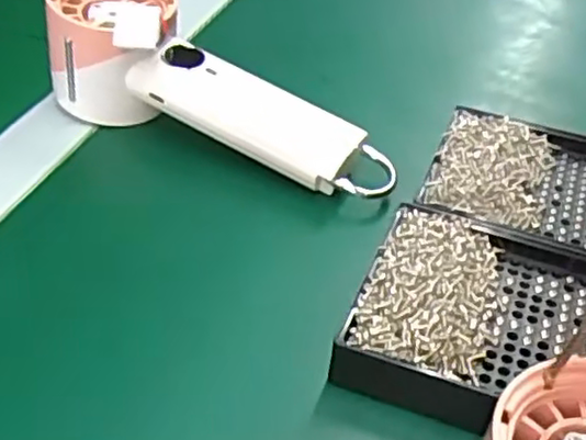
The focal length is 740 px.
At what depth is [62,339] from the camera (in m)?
0.338

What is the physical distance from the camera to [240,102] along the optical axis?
0.366 metres

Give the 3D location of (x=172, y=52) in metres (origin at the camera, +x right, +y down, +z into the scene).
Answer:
(-0.061, -0.085, 0.381)

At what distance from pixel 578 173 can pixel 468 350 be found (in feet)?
0.453

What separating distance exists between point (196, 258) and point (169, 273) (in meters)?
0.014

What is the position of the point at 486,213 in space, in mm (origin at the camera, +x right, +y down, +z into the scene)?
(86, -3, 323)

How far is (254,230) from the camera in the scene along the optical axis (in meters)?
0.354

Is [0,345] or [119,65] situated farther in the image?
[119,65]

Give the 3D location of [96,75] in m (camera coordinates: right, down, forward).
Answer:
(-0.097, -0.072, 0.375)

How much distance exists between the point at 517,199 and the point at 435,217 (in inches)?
1.93

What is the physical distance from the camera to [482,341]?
27.6 cm

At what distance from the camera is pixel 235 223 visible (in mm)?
352

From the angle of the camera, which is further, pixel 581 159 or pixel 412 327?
pixel 581 159

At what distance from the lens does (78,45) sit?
365 mm

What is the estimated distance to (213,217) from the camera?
0.351 metres

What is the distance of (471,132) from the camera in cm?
36.3

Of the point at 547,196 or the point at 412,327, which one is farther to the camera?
the point at 547,196

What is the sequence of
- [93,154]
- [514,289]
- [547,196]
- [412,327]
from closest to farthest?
[412,327], [514,289], [547,196], [93,154]

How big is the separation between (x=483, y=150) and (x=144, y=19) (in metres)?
0.171

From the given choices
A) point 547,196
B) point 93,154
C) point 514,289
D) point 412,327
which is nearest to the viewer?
point 412,327

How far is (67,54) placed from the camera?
1.221ft

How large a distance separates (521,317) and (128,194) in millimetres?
191

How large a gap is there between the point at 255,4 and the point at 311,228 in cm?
23.8
